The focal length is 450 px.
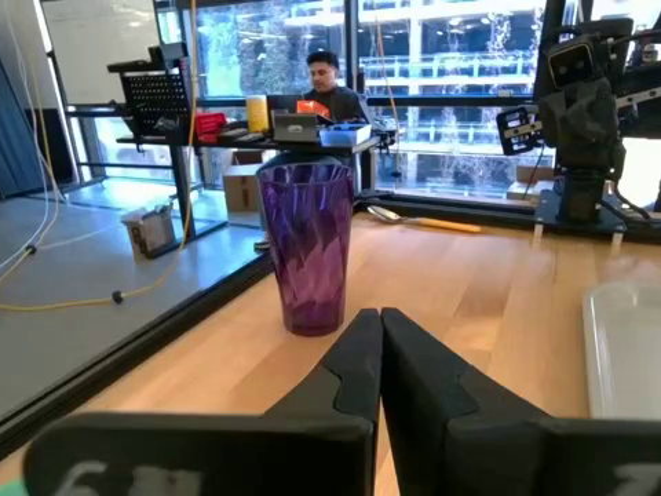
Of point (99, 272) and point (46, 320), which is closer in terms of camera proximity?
point (46, 320)

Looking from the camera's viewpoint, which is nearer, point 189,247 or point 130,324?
point 130,324

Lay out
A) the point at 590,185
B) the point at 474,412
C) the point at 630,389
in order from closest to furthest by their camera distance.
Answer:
the point at 474,412, the point at 630,389, the point at 590,185

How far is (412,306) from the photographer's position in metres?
0.503

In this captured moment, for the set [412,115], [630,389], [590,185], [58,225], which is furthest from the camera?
[58,225]

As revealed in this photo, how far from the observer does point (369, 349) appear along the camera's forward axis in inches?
3.17

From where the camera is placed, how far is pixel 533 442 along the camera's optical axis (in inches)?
1.51

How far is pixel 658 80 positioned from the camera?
0.466 m

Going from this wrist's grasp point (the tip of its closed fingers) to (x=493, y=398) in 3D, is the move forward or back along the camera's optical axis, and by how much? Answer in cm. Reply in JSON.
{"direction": "back", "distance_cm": 4.6}

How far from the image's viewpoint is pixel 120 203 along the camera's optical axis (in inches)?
164.98

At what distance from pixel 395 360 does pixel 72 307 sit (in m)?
2.693

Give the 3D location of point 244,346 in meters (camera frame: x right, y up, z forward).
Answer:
(-0.085, -0.098, 0.441)

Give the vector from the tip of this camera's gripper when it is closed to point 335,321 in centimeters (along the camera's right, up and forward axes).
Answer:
(-0.6, -5.6, 35.0)

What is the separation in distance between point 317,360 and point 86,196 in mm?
4828

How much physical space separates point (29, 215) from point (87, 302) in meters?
2.188

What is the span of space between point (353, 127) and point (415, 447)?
2.219m

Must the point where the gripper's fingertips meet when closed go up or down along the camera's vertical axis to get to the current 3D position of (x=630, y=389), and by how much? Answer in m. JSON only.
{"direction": "down", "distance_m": 0.095}

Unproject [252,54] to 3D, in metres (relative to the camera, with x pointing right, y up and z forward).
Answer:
(-0.601, 1.494, 3.454)

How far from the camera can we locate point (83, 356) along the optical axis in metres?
1.955

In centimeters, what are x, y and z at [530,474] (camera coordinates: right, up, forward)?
(1.8, -2.0, 3.9)

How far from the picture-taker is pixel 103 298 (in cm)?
246.0

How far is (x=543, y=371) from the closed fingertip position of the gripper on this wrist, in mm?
341

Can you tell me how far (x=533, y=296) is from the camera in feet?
1.686

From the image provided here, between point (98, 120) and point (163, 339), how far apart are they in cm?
492.0

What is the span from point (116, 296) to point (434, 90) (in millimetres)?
2313

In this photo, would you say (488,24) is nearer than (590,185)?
No

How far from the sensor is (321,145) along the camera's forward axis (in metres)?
2.047
